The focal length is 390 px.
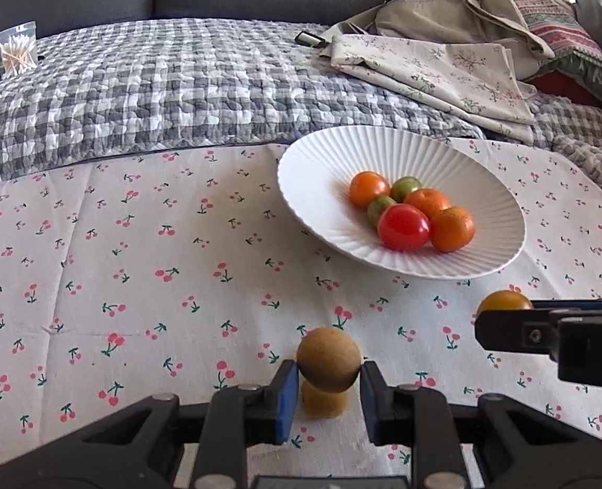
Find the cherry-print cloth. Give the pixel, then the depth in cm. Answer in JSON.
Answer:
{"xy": [125, 250], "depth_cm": 29.1}

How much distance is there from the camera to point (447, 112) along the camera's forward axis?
475 millimetres

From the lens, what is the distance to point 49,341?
22.2cm

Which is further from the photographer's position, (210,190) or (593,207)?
(593,207)

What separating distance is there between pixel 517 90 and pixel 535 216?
0.263 meters

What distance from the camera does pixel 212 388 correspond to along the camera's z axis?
215 mm

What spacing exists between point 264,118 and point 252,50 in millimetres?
186

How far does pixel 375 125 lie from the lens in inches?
17.27

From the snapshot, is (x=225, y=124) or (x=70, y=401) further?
(x=225, y=124)

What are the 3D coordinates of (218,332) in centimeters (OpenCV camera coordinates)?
(-5.4, 5.6, 24.4)

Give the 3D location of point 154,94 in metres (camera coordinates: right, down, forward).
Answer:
(-0.165, -0.169, 0.394)

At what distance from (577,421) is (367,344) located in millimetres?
164

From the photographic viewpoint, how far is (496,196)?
1.100 feet

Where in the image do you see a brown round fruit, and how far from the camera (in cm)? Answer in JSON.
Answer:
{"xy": [328, 365], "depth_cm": 14.4}

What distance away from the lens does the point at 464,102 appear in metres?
0.499

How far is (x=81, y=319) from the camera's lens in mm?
239

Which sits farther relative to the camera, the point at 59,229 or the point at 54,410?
the point at 59,229

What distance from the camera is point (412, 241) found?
275 millimetres

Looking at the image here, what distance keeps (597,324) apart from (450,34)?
2.357 ft
